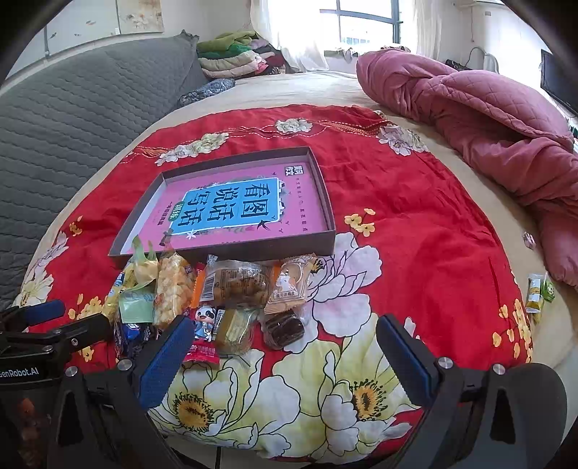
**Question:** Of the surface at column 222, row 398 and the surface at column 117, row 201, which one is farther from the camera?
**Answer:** surface at column 117, row 201

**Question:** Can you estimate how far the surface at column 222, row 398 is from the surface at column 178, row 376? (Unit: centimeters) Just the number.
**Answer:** 4.7

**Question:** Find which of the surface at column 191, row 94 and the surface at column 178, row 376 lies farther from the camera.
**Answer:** surface at column 191, row 94

